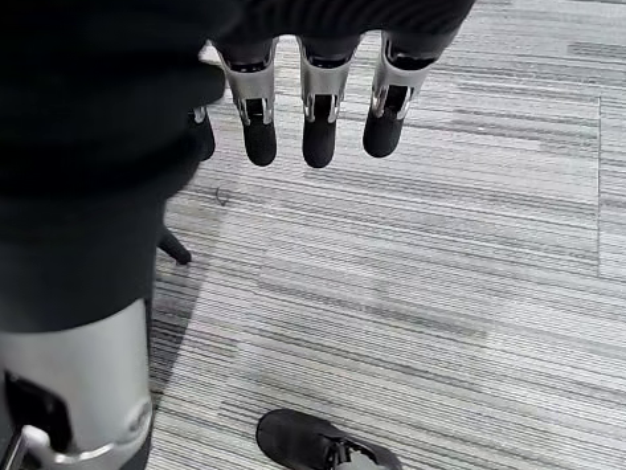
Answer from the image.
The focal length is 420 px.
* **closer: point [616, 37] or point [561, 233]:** point [561, 233]
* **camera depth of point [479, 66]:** 0.736m
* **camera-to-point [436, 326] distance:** 0.570m
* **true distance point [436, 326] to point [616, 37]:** 0.572m
